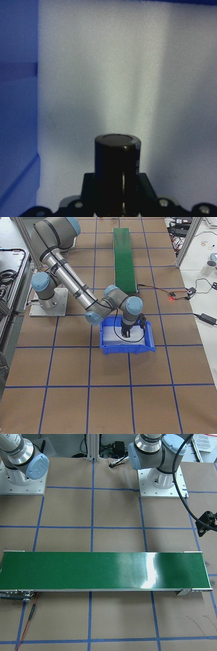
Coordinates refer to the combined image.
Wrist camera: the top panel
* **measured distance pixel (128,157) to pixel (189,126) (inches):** 4
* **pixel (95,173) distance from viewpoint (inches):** 5
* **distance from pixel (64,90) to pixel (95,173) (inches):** 4
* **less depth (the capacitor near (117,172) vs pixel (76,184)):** capacitor near (117,172)
